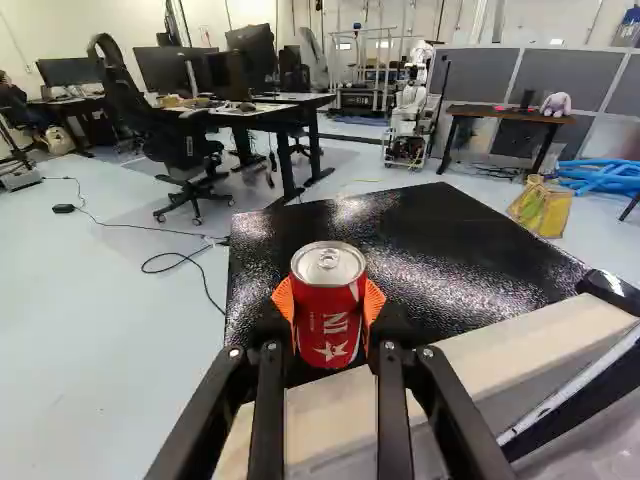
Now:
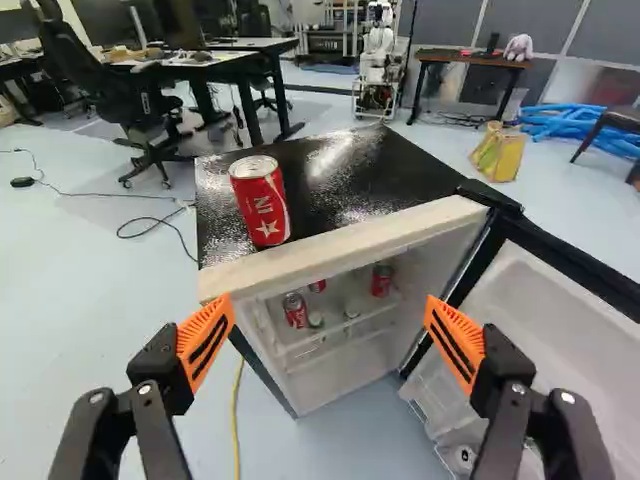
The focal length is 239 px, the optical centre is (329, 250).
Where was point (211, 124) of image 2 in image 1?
[246, 166]
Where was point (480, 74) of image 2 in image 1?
[514, 129]
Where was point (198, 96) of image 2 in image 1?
[238, 141]
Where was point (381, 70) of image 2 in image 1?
[413, 123]
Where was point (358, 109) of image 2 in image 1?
[387, 157]
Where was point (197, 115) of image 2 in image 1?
[235, 157]
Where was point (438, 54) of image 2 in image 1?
[471, 109]
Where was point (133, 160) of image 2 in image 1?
[170, 196]
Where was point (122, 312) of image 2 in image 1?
[130, 358]
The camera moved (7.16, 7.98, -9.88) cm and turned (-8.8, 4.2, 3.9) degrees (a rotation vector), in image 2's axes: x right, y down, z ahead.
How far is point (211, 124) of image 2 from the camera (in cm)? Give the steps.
Same point in image 1: (246, 166)
Lens distortion: small
With the camera's turn undone = (246, 166) rotated by (8.8, -4.2, -3.9) degrees = (212, 126)
Disparity in y = 126 - 124 = 2 px, too small to triangulate
Depth by eye ≈ 285.2 cm
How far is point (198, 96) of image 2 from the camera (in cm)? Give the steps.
Same point in image 1: (238, 141)
Lens distortion: small
With the camera's turn undone = (238, 141) rotated by (8.8, -4.2, -3.9) degrees = (199, 96)
Disparity in x = 199 - 198 = 1 px, too small to triangulate
Depth by eye ≈ 280.7 cm
